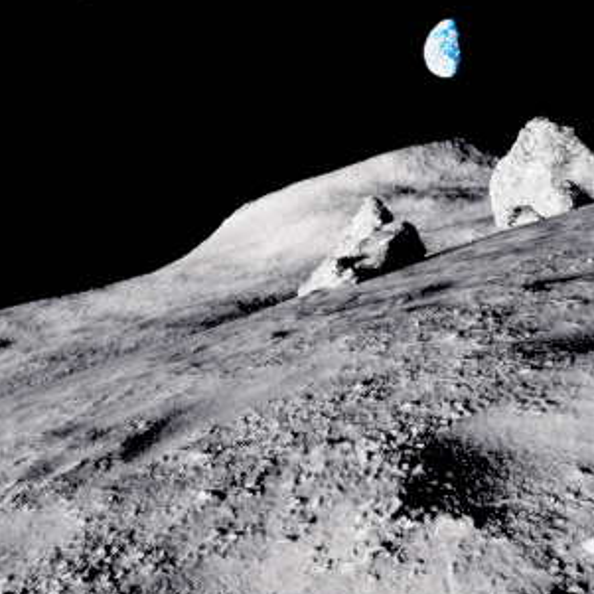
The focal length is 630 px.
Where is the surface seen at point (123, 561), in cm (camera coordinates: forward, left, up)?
(213, 54, -84)

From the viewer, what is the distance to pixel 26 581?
7.33 ft

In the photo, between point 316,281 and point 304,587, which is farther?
point 316,281

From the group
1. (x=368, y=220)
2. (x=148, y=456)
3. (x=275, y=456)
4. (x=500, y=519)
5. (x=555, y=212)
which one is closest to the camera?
(x=500, y=519)

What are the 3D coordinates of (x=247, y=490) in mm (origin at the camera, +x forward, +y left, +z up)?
(2386, 169, -706)

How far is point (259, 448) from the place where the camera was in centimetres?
283

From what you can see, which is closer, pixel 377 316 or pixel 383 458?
pixel 383 458

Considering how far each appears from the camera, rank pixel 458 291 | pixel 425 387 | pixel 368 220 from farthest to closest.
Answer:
1. pixel 368 220
2. pixel 458 291
3. pixel 425 387

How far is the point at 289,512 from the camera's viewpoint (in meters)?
2.06

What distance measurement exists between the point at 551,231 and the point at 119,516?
33.1 feet

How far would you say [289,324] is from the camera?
888 cm

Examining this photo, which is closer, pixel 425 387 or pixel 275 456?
pixel 275 456

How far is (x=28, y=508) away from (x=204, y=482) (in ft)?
3.43

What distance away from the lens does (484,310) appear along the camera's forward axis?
4401mm

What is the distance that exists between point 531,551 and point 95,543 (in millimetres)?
1597

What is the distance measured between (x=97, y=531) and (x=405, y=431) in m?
1.21

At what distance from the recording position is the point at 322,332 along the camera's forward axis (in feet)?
20.8

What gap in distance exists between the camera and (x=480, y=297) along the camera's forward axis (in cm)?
515

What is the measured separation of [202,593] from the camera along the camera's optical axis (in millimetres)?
1746

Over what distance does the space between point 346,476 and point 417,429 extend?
0.31 m

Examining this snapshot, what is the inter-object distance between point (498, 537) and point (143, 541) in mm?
1266

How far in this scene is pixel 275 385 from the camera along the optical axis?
4096 millimetres

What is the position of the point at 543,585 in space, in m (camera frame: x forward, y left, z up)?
(1.26, -0.50, -0.57)
